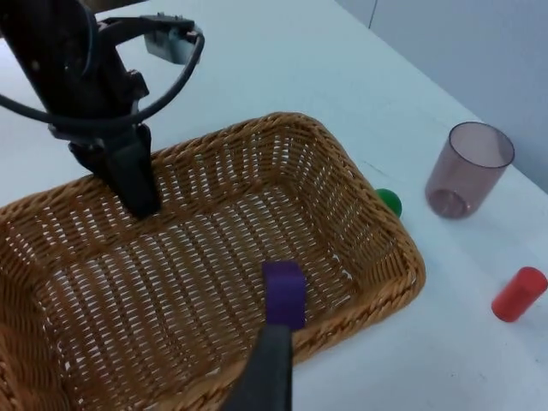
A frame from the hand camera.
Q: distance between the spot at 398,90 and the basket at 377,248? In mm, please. 388
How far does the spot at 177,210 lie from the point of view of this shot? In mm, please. 535
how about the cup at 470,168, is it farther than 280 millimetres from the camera yep
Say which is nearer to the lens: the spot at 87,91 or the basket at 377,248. spot at 87,91
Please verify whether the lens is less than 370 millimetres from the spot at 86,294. nope
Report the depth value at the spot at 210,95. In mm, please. 716
